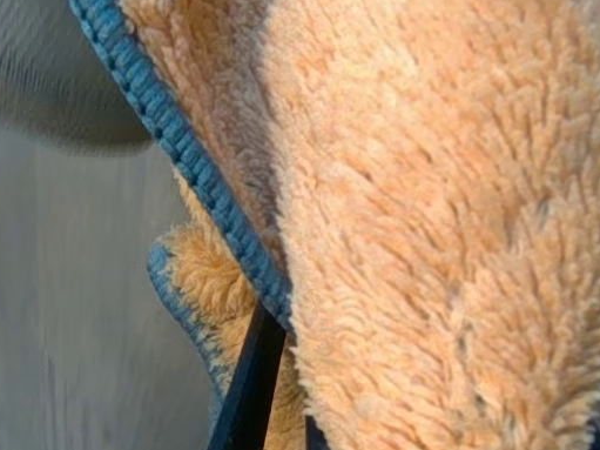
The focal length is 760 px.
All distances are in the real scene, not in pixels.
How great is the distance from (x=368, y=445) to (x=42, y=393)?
1.987ft

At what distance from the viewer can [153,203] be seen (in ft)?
1.40

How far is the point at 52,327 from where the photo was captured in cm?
57.5

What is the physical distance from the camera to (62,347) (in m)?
0.57

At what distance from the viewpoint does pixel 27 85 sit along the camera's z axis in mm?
283

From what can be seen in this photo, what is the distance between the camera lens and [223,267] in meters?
0.12

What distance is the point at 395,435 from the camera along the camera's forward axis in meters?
0.07

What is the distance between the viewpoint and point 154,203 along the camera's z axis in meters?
0.43

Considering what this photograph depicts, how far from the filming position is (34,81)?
0.924ft

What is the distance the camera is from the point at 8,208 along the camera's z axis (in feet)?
1.94

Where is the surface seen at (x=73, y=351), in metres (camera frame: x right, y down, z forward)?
(-0.167, 0.094, 0.554)

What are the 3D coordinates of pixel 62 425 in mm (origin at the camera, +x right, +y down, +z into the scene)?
(-193, 163, 604)

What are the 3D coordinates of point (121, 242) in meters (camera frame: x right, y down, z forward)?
(-0.109, 0.011, 0.464)
